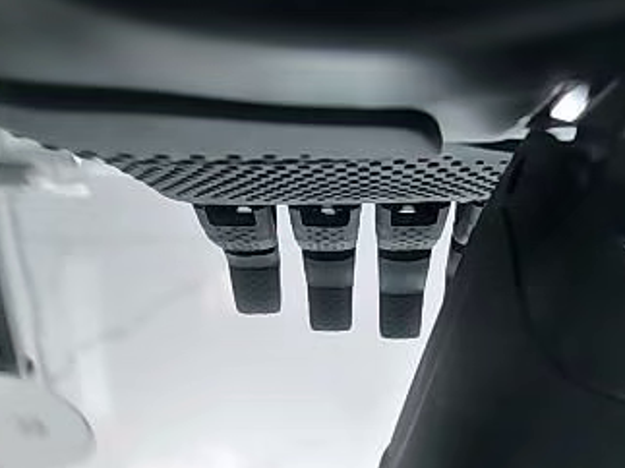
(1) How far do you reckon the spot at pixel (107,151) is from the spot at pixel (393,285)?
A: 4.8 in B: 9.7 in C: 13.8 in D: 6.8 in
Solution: A: 4.8 in
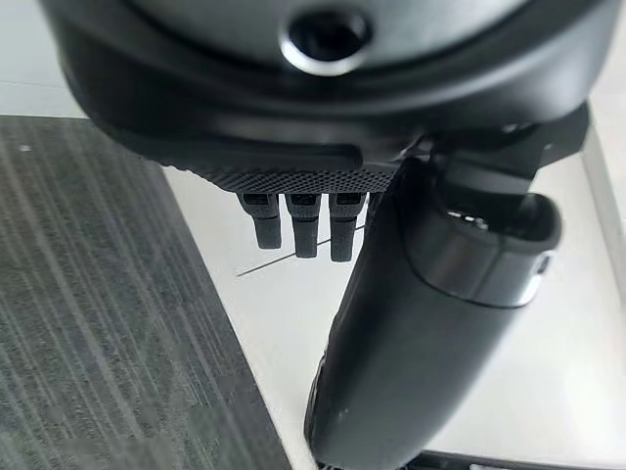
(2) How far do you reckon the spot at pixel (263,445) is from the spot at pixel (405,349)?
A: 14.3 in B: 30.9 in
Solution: B: 30.9 in
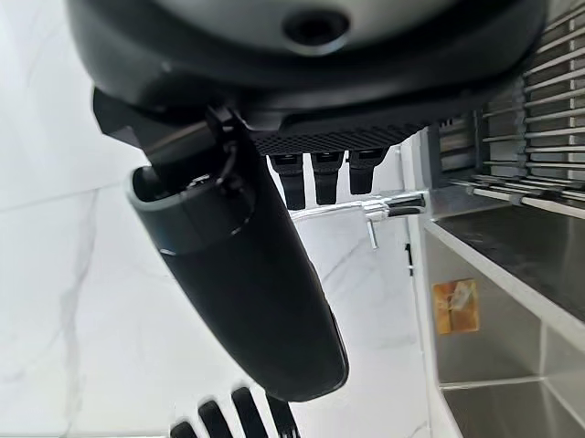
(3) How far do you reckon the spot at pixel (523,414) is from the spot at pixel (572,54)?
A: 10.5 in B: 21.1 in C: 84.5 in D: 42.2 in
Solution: B: 21.1 in
